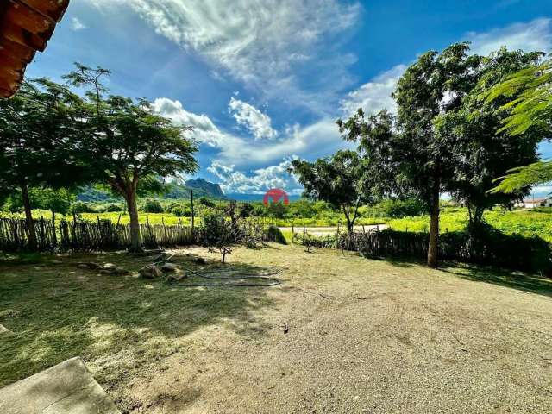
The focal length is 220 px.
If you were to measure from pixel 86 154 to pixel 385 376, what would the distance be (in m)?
9.44

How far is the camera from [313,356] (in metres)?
2.84

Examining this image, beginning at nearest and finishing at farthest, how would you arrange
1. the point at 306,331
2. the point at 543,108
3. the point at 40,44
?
the point at 40,44
the point at 543,108
the point at 306,331

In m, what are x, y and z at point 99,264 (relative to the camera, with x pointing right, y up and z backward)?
(-5.64, -1.83, -7.00)

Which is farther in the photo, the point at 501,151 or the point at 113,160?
the point at 113,160

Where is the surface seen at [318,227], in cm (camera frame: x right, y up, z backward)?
(564, -268, -2891)

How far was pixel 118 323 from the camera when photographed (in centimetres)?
349

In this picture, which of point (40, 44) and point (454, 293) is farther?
point (454, 293)

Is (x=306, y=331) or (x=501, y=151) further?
(x=501, y=151)

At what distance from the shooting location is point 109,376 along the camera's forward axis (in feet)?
7.69

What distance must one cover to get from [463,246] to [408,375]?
9630 mm

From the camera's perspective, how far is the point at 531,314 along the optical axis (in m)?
4.43

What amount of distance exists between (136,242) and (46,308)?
237 inches

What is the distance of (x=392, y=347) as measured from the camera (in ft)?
10.2

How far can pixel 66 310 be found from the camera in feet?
12.8

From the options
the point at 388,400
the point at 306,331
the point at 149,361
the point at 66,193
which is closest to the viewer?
the point at 388,400

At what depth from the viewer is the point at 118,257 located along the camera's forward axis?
8617mm

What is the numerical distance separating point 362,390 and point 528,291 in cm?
738

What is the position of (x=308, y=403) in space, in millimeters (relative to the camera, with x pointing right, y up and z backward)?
(314, -1905, -2125)

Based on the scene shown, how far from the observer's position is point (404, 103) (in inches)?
323

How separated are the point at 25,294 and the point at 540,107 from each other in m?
8.17

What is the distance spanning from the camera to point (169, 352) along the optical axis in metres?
2.82

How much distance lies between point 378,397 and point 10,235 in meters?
12.8
